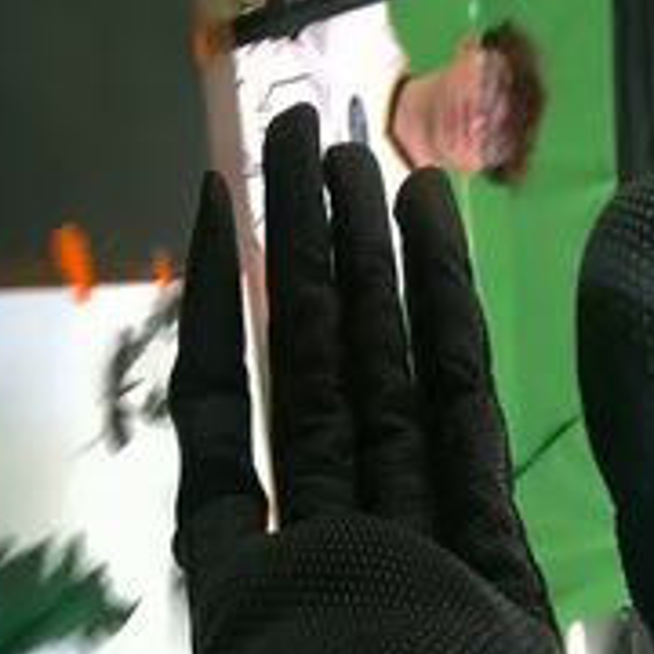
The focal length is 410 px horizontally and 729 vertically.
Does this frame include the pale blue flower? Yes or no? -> no
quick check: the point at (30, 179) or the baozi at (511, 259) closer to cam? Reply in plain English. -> I can't tell, because I don't see any baozi.
